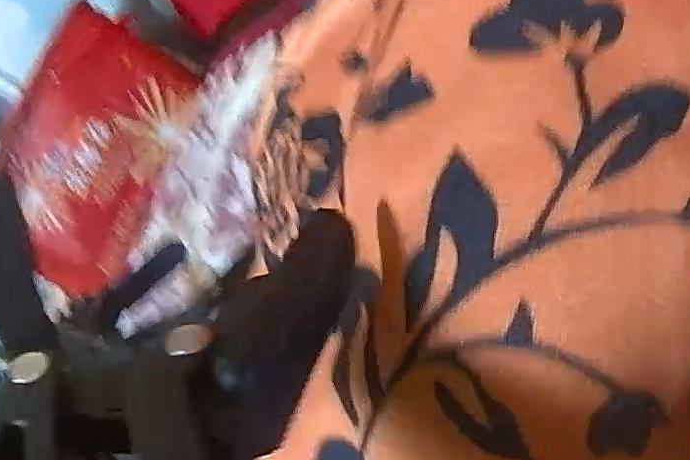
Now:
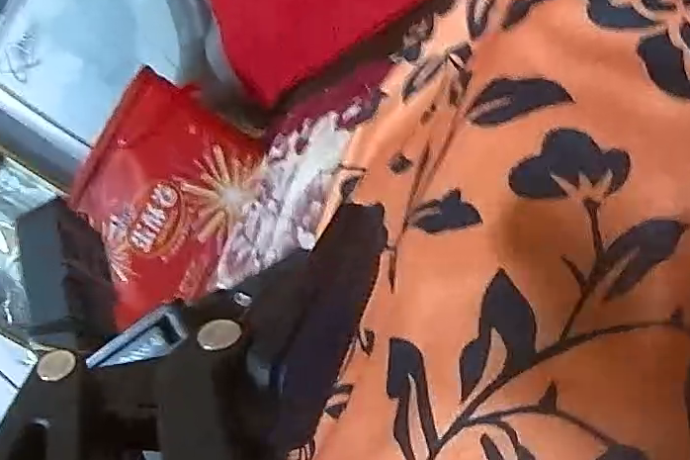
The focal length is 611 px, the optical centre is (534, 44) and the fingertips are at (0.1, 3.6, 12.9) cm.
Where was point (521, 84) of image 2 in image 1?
out of view
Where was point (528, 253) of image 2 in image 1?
[491, 126]
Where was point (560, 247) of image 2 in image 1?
[534, 116]
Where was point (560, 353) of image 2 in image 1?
[532, 256]
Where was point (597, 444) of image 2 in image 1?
[594, 390]
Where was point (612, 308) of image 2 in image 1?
[603, 194]
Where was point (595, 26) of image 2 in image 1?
out of view
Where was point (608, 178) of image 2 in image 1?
[596, 29]
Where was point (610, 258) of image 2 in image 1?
[600, 130]
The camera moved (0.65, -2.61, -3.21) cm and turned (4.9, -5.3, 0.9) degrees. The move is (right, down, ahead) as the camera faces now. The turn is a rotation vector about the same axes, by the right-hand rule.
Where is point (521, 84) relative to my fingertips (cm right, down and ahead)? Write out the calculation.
Match in image 1: out of view, so can't triangulate
Depth: about 18.7 cm
Right of the camera = (x - centre x) * depth / focal length = (521 - 534) * 18.7 / 611 = -0.4 cm
Down from the camera = (y - centre y) * depth / focal length = (84 - 44) * 18.7 / 611 = 1.2 cm
From the fingertips = (right, down, depth) - fingertips = (-0.4, 1.2, 18.7) - (0.1, 3.6, 12.9) = (-0.5, -2.4, 5.8) cm
Would closing now pinch that exact spot? no
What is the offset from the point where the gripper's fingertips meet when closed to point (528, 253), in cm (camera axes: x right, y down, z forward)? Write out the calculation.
Match in image 1: (491, 126)
Lens distortion: too large to triangulate
Depth: about 15.2 cm
Right of the camera: about -0.2 cm
Down from the camera: about 5.4 cm
From the fingertips = (right, down, depth) - fingertips = (-0.2, 5.4, 15.2) - (0.1, 3.6, 12.9) = (-0.3, 1.8, 2.3) cm
Would closing now pinch that exact spot? no
